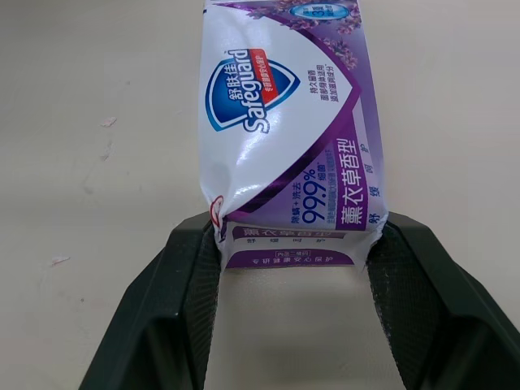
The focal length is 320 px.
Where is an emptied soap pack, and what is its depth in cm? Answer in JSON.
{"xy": [291, 150], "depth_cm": 8.0}
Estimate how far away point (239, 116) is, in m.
0.087
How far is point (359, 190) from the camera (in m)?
0.079
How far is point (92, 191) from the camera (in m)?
0.125
